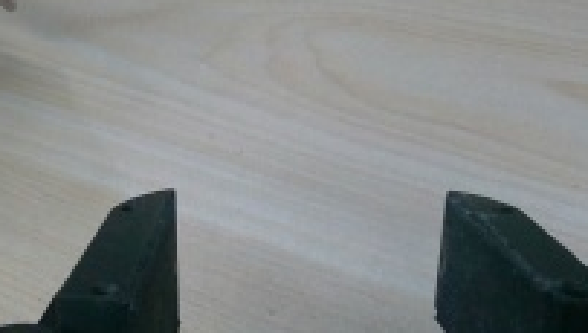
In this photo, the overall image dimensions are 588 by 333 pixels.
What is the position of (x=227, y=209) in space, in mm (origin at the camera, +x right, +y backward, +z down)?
(-18, -165, 12)

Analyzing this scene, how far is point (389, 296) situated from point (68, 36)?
14.5cm

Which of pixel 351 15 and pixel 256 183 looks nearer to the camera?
pixel 256 183

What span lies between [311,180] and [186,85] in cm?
5.4

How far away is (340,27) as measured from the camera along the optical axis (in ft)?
0.642

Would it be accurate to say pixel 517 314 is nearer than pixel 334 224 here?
Yes

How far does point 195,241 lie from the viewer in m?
0.160

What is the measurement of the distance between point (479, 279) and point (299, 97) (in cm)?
10.5

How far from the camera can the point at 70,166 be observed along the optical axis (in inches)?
7.17

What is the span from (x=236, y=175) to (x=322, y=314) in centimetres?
4.7

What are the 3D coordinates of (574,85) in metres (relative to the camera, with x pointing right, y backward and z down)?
(0.073, -0.169, -0.021)

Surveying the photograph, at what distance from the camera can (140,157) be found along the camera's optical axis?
0.589ft

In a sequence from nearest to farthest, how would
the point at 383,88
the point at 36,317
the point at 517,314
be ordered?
1. the point at 517,314
2. the point at 36,317
3. the point at 383,88

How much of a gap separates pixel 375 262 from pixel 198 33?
0.328 ft

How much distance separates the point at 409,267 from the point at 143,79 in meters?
0.103

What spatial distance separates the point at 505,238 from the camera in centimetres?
8.3

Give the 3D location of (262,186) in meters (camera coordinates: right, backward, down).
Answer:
(-0.009, -0.167, 0.005)

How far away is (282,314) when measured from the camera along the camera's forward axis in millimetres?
146

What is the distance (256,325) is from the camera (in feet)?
0.476

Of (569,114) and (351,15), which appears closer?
(569,114)

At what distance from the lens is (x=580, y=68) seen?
0.172 metres

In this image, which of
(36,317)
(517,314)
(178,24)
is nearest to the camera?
(517,314)

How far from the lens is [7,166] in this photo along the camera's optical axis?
18.6cm
